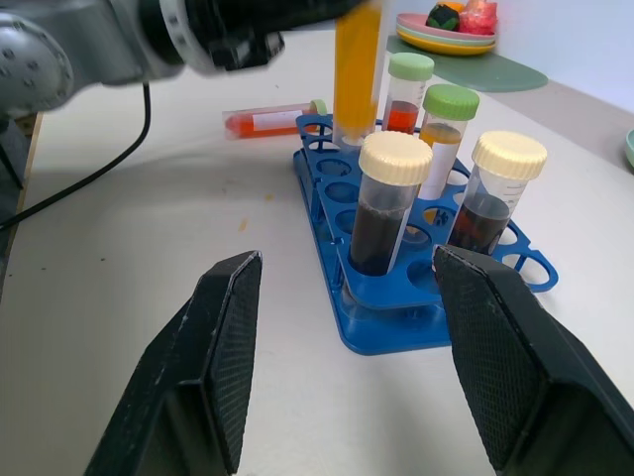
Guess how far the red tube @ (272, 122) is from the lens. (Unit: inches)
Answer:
about 17.0 in
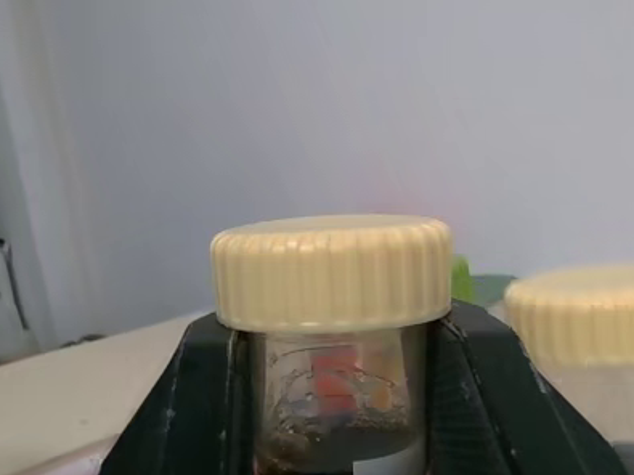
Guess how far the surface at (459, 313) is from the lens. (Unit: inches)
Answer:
about 3.4 in
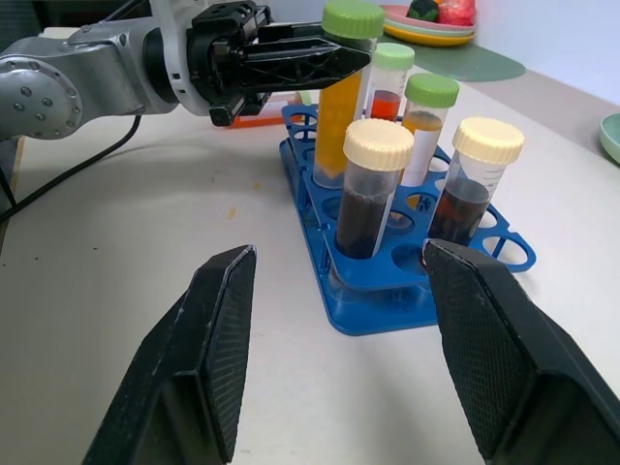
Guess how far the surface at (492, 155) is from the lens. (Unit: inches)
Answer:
about 7.0 in
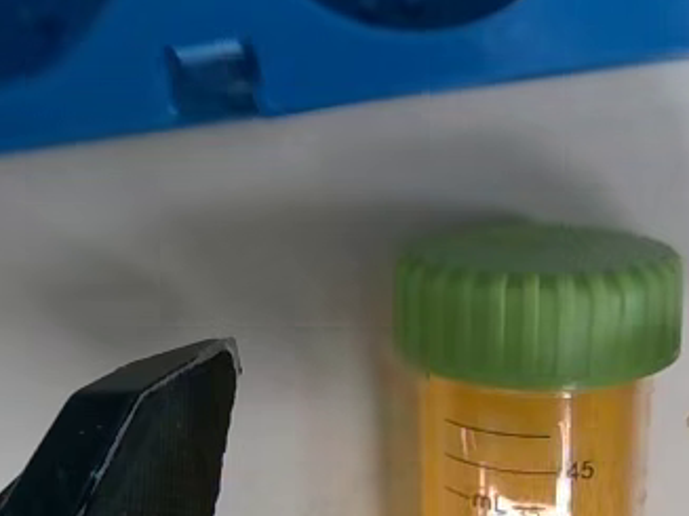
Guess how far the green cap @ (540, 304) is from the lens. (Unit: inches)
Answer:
about 3.6 in
